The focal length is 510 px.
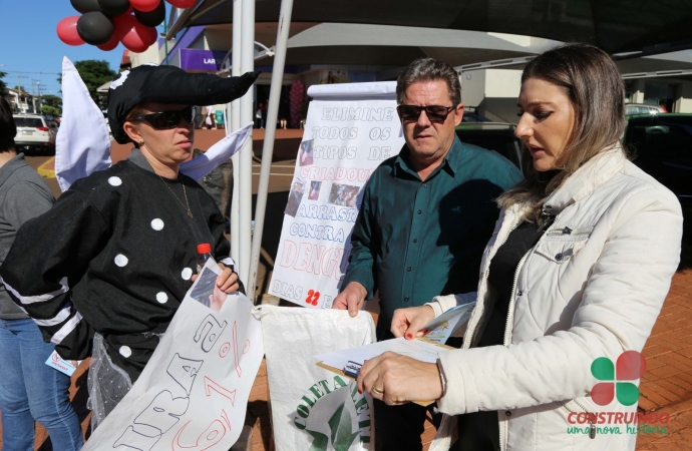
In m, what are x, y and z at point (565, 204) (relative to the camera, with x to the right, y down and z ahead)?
(0.62, -0.06, 1.45)

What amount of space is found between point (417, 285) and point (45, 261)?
1410 mm

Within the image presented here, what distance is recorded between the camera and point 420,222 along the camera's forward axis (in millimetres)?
2277

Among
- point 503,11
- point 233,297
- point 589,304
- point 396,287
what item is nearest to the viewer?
point 589,304

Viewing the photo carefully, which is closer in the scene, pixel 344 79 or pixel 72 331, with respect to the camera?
pixel 72 331

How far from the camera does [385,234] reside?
2395mm

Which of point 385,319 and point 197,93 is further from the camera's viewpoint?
point 385,319

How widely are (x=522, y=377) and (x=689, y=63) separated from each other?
14.8 metres

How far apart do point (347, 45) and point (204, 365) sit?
1647cm

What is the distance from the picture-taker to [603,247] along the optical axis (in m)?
1.26

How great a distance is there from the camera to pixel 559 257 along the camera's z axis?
135 cm

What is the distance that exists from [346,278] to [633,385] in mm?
1379

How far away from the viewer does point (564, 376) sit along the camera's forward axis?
1.16m

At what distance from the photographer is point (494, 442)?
1.57 metres

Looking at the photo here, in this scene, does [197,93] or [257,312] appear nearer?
[197,93]

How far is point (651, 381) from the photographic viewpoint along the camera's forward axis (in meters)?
3.70

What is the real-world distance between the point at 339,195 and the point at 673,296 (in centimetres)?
388

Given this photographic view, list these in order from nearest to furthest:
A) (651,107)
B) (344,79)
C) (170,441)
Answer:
(170,441) < (651,107) < (344,79)

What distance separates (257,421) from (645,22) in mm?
5855

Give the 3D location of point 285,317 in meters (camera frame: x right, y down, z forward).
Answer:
(-0.25, 0.37, 2.07)

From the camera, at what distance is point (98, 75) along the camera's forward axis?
76.5 metres

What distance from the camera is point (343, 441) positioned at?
82.9 inches

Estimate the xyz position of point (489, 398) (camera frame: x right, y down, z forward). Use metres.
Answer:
(0.34, 0.40, 1.19)
